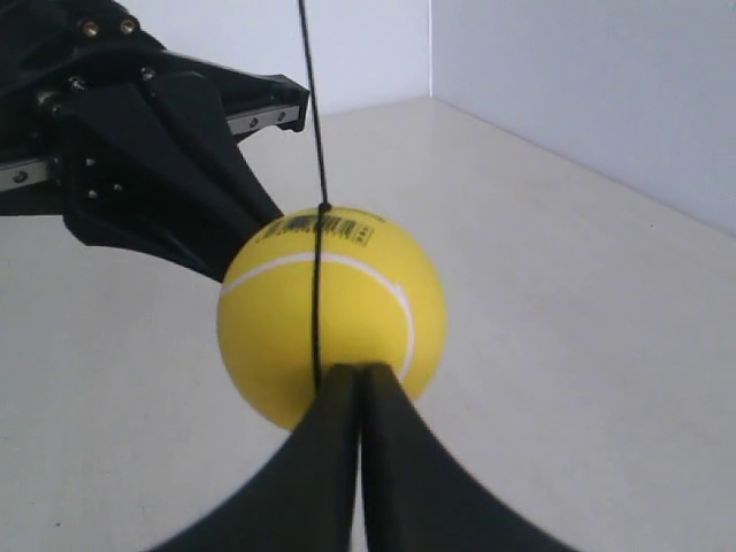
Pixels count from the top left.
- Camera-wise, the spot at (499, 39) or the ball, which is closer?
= ball
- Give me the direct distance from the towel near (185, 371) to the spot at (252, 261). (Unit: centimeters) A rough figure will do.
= can't see any towel
